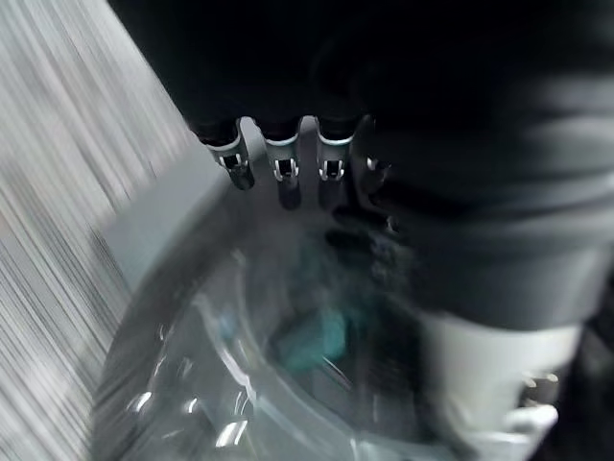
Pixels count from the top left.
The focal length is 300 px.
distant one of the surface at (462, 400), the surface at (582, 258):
surface at (462, 400)
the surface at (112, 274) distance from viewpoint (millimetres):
519
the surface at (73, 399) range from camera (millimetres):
452
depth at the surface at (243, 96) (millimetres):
80
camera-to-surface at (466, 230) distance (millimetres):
71
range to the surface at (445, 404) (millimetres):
155
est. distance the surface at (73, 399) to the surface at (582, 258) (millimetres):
614
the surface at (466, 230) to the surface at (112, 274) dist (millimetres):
592
